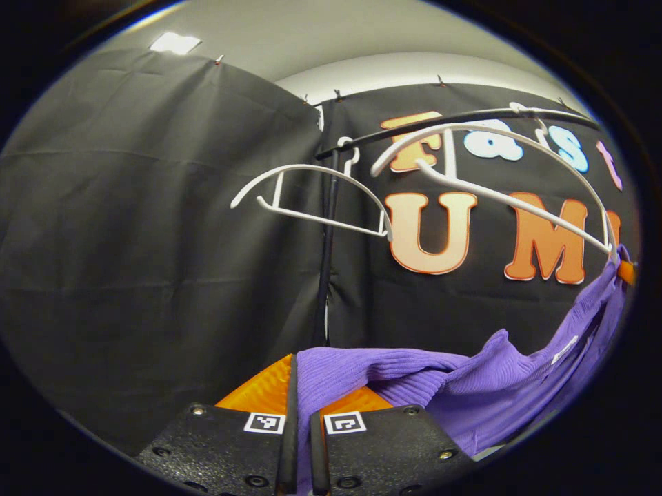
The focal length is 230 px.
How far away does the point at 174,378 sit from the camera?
1.257 ft

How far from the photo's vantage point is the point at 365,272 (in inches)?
32.74

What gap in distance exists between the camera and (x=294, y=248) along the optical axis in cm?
78.4

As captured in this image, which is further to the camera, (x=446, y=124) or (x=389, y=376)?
(x=446, y=124)

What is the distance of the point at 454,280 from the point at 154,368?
0.946 m

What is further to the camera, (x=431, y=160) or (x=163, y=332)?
(x=431, y=160)

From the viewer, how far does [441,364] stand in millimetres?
102

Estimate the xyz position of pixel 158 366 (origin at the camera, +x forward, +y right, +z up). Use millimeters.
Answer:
(359, -436, -357)

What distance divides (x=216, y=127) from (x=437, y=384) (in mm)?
798

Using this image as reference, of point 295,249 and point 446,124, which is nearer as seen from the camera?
point 446,124

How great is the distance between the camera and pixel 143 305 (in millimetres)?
369

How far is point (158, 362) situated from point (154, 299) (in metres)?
0.199

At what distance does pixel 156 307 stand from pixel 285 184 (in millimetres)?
617

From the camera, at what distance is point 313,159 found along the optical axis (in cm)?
88.6

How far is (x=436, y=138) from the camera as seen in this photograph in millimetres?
654

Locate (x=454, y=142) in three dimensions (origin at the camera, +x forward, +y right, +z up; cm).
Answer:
(61.9, 45.6, 42.8)

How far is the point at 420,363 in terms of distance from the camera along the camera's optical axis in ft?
0.330

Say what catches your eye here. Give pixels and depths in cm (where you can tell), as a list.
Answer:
- thin dark rack pole [327,262]
- purple ribbed garment [472,393]
- dark rail [460,118]: 22.4 cm
- ceiling light [174,43]
